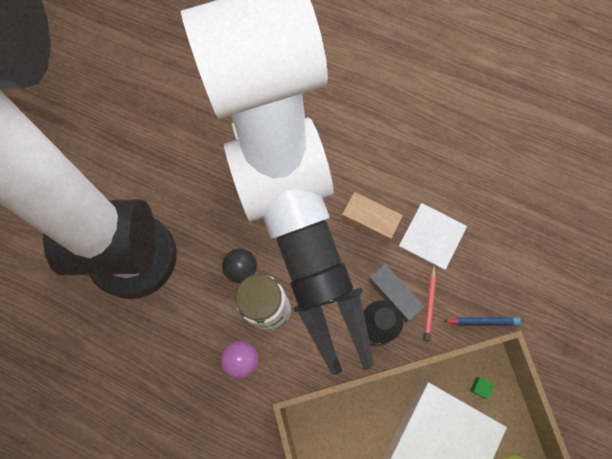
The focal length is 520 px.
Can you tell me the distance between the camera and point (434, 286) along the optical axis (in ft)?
2.771

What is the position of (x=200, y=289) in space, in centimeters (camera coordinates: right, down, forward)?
(-17.6, 10.1, 87.1)

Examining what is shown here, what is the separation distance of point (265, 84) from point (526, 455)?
27.10 inches

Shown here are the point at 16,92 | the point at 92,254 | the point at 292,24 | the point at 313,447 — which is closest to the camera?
the point at 292,24

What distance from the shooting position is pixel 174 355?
2.765 feet

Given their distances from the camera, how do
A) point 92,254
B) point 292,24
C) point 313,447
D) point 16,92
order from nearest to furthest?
1. point 292,24
2. point 92,254
3. point 313,447
4. point 16,92

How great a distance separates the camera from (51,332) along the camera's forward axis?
862 millimetres

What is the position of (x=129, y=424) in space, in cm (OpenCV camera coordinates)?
(-27.6, 30.4, 81.7)

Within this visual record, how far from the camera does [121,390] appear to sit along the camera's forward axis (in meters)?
0.832

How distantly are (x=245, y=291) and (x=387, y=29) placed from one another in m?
0.599

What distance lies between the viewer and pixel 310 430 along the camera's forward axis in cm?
80.0

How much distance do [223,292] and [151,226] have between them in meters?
0.163

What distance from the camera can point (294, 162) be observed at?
1.737 ft

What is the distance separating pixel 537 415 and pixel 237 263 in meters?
0.509

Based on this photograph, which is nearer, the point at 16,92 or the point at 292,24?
the point at 292,24

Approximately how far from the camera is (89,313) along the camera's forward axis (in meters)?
0.868

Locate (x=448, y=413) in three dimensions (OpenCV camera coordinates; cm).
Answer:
(20.5, 26.3, 73.5)

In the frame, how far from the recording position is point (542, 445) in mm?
773

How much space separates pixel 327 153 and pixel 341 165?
34mm

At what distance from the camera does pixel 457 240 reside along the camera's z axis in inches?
34.20

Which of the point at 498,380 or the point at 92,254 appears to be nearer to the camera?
the point at 92,254

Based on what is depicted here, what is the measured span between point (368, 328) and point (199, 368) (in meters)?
0.289
